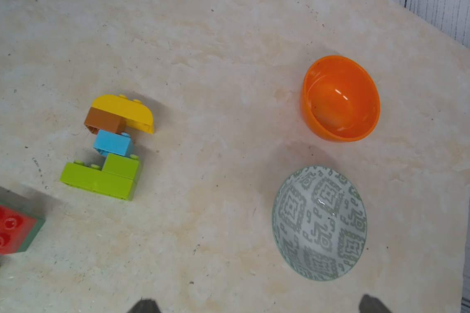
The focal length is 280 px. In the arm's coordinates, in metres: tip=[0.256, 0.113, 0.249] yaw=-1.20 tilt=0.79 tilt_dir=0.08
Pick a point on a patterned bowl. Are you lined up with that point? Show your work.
Patterned bowl: at (319, 220)
Spot straight below the gripper: (204, 255)
Offset right in the image ≈ 0.138 m
Offset up in the image ≈ 0.038 m
Image right, in the arm's axes = (cos(yaw), sin(yaw)) = (cos(-1.20), sin(-1.20)) = (0.362, -0.932)
Image up, in the arm's axes = (-sin(yaw), cos(yaw)) = (0.932, 0.362)
Move = offset right × image right + offset up × image up = 0.138 × (0.362, -0.932) + 0.038 × (0.932, 0.362) = (0.085, -0.115) m
Target = tip + move = (0.256, 0.113) + (0.085, -0.115) = (0.341, -0.002) m
Distance to move = √(0.085² + (-0.115)²) = 0.143 m
Lined up (within 0.02 m)? 0.143 ≥ 0.02, so no
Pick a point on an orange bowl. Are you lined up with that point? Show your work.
Orange bowl: at (341, 105)
Spot straight below the gripper: (204, 255)
Offset right in the image ≈ 0.174 m
Offset up in the image ≈ 0.183 m
Image right, in the arm's axes = (cos(yaw), sin(yaw)) = (cos(-1.20), sin(-1.20)) = (0.362, -0.932)
Image up, in the arm's axes = (-sin(yaw), cos(yaw)) = (0.932, 0.362)
Move = offset right × image right + offset up × image up = 0.174 × (0.362, -0.932) + 0.183 × (0.932, 0.362) = (0.234, -0.096) m
Target = tip + move = (0.256, 0.113) + (0.234, -0.096) = (0.490, 0.017) m
Distance to move = √(0.234² + (-0.096)²) = 0.253 m
Lined up (within 0.02 m)? 0.253 ≥ 0.02, so no
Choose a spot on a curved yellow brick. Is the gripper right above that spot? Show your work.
Curved yellow brick: at (138, 117)
Spot straight below the gripper: (204, 255)
Offset right in the image ≈ -0.082 m
Offset up in the image ≈ 0.135 m
Image right, in the arm's axes = (cos(yaw), sin(yaw)) = (cos(-1.20), sin(-1.20)) = (0.362, -0.932)
Image up, in the arm's axes = (-sin(yaw), cos(yaw)) = (0.932, 0.362)
Move = offset right × image right + offset up × image up = -0.082 × (0.362, -0.932) + 0.135 × (0.932, 0.362) = (0.096, 0.125) m
Target = tip + move = (0.256, 0.113) + (0.096, 0.125) = (0.352, 0.238) m
Distance to move = √(0.096² + 0.125²) = 0.158 m
Lined up (within 0.02 m)? 0.158 ≥ 0.02, so no
